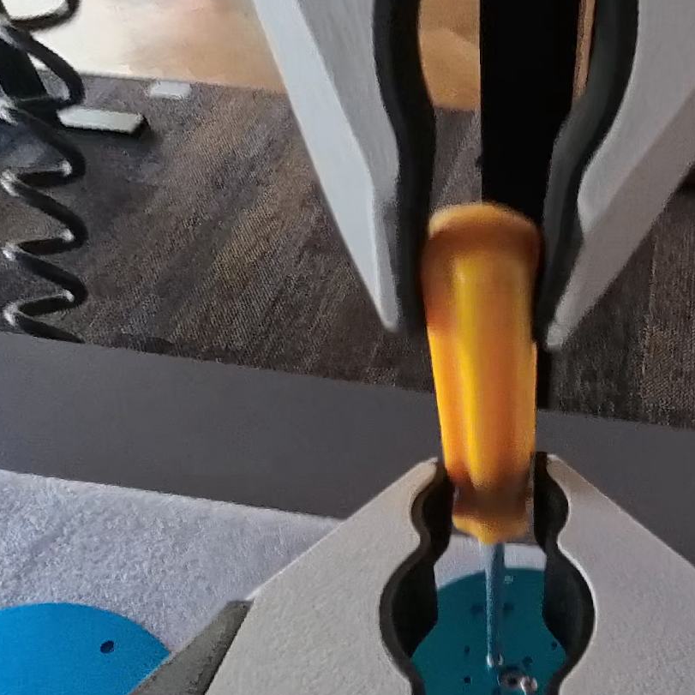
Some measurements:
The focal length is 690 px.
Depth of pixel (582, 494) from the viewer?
Approx. 11.0 cm

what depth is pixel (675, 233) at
Approx. 153.3 cm

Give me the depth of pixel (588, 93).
Approx. 9.2 cm

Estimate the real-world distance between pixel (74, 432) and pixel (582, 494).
Approx. 24.4 cm

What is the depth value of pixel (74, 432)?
Approx. 30.6 cm

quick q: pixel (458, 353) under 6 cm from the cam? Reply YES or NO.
NO

